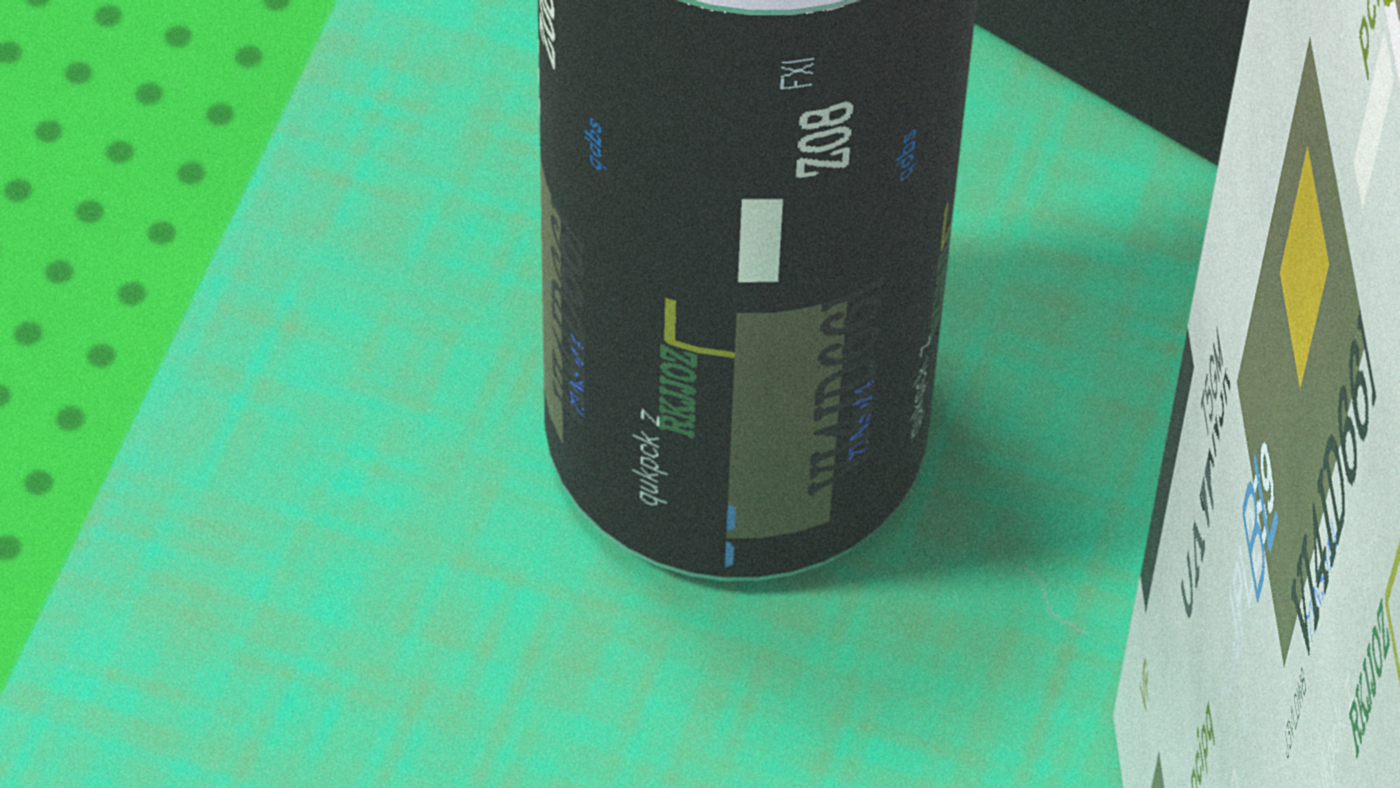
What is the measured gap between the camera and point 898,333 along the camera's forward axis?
1.962 feet

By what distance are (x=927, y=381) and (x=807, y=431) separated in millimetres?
25

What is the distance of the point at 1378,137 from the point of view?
0.435 m

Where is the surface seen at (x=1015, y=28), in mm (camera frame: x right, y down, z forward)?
(46, -53, 684)

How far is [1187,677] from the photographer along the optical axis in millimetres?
563

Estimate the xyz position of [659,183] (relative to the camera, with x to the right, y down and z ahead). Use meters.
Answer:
(-0.005, -0.025, 0.561)

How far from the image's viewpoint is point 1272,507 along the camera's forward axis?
1.640 feet

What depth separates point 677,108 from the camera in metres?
0.547

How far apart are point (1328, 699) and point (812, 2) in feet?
0.346

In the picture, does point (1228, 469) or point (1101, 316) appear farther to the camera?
point (1101, 316)

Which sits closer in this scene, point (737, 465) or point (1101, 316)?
point (737, 465)

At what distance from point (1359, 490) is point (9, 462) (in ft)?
3.278

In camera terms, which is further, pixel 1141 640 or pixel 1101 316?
pixel 1101 316

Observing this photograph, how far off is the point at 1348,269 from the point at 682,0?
10.6 cm

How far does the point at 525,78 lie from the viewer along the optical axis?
0.684 meters

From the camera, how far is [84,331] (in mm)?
1440

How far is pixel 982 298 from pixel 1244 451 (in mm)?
152

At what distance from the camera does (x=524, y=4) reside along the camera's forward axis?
69.1cm

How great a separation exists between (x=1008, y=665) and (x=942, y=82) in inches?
4.13

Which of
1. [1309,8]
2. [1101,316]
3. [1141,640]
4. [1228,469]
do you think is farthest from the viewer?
[1101,316]

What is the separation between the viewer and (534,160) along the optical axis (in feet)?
2.218

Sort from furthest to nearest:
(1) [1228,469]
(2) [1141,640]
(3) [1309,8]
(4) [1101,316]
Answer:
1. (4) [1101,316]
2. (2) [1141,640]
3. (1) [1228,469]
4. (3) [1309,8]

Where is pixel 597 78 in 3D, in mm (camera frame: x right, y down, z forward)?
(-12, -37, 552)
